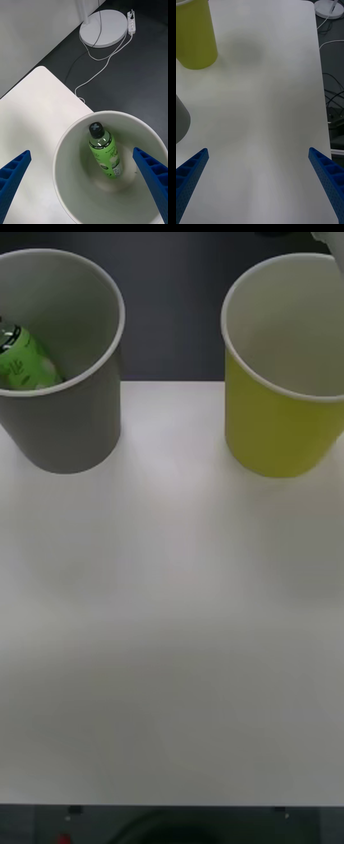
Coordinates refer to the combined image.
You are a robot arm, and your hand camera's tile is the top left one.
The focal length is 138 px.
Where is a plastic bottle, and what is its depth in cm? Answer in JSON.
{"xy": [103, 150], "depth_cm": 30.6}
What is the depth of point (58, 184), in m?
0.257
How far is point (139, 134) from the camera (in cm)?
28.5
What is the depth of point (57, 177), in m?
0.262
